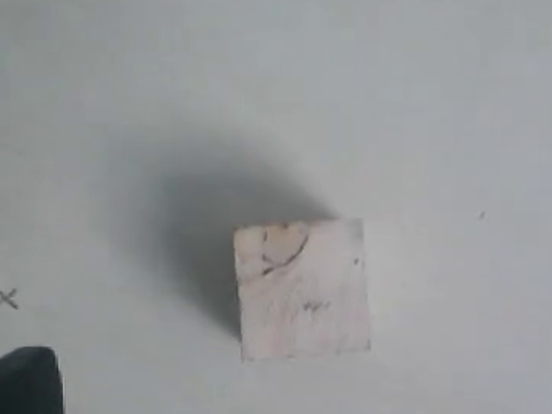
Prompt: How far is the smallest cube from where the picture was taken?
Response: 227 mm.

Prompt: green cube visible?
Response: No.

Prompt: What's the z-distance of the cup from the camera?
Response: Can't see any cup.

